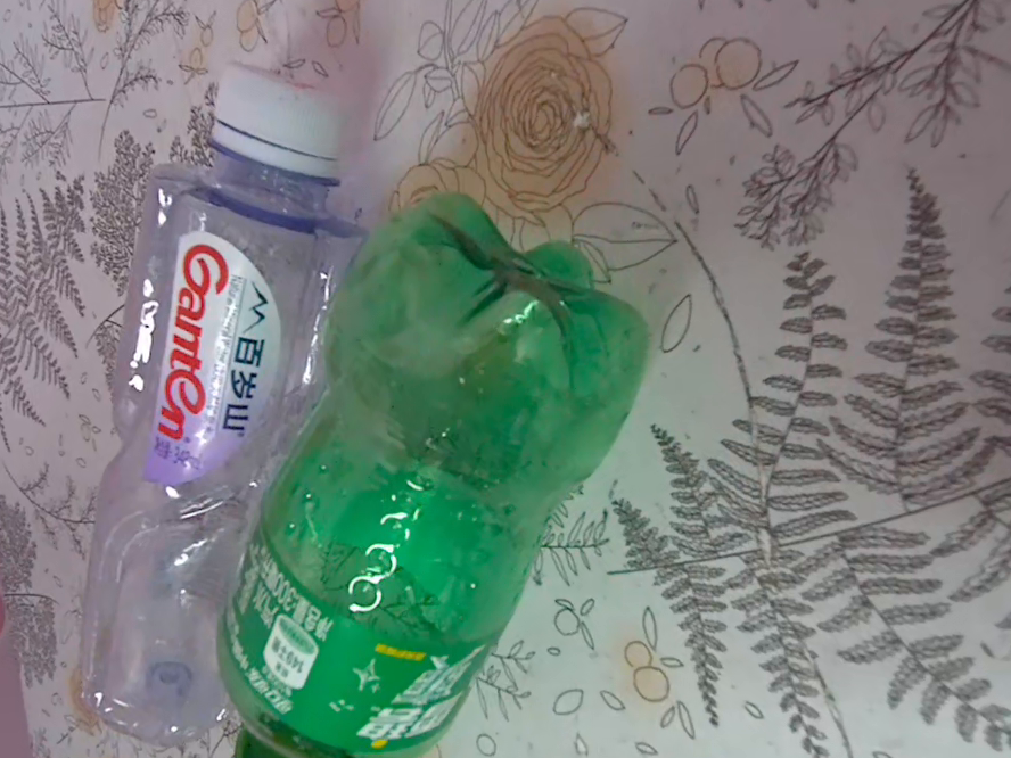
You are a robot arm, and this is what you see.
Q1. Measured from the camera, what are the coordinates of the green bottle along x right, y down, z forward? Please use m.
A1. (-0.005, -0.008, 0.132)

